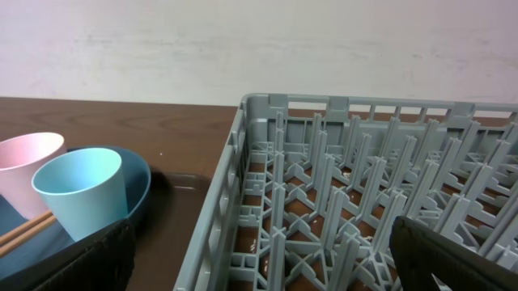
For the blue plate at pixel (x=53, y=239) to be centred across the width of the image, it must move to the right.
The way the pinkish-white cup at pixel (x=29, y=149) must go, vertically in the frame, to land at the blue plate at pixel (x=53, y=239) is down.
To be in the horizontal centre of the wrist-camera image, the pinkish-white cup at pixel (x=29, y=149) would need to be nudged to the right.
